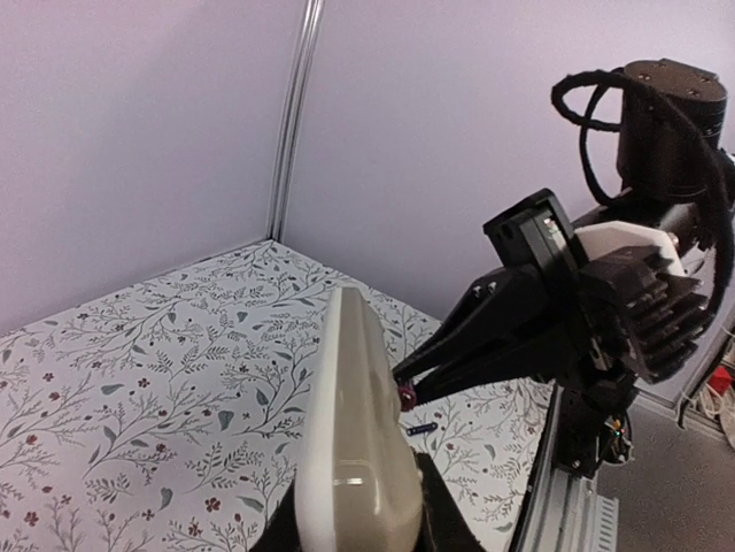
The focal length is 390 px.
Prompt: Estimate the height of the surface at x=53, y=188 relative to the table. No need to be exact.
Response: 201mm

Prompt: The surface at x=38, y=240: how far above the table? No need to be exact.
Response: 125mm

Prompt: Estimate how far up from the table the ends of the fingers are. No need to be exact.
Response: 294mm

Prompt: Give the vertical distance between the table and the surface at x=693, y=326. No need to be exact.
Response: 350mm

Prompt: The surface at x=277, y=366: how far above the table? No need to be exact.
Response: 0mm

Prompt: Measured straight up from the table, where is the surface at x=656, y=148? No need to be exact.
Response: 397mm

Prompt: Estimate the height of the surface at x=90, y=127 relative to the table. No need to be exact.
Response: 285mm

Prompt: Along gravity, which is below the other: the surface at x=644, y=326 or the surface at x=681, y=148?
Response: the surface at x=644, y=326

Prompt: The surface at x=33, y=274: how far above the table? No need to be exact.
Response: 73mm

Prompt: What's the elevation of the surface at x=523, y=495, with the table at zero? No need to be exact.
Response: 0mm

